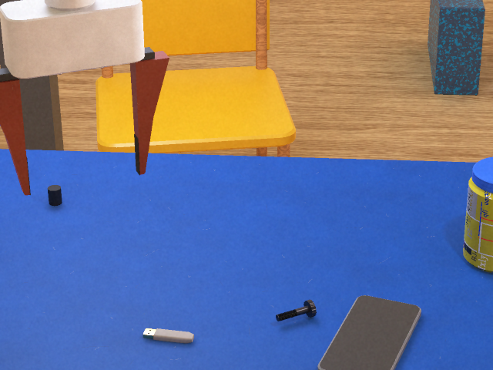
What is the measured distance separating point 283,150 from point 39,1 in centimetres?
175.7

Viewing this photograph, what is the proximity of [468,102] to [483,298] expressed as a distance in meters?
2.678

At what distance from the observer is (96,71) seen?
4.258 meters

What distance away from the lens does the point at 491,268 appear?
55.67 inches

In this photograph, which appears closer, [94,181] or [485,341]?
[485,341]

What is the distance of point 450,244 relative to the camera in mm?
1482

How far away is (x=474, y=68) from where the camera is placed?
3.992 metres

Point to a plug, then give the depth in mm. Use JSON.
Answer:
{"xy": [169, 335], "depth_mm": 1302}

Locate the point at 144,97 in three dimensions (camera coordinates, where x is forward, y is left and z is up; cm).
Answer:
(101.2, 8.4, 7.2)

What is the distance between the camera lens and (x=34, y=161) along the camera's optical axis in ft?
5.569

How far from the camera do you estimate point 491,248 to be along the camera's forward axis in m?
1.402

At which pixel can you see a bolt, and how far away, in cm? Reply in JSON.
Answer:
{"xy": [299, 311], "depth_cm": 133.2}

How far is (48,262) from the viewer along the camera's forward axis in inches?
57.23

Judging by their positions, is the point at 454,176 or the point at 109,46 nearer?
the point at 109,46

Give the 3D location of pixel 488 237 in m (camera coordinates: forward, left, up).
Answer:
(1.398, -0.277, -0.059)

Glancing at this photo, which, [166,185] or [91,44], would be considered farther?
[166,185]

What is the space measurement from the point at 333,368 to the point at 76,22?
48.6 cm

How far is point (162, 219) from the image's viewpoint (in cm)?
154.6

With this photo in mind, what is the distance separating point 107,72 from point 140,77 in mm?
1999
